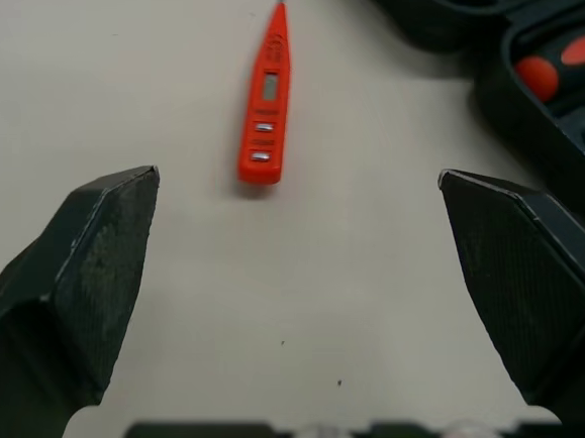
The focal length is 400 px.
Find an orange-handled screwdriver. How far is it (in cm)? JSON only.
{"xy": [263, 137], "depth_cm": 16.8}
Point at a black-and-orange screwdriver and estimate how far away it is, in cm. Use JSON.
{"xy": [570, 60], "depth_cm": 18.5}
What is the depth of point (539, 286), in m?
0.063
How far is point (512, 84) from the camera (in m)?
0.177
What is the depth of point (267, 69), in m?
0.189
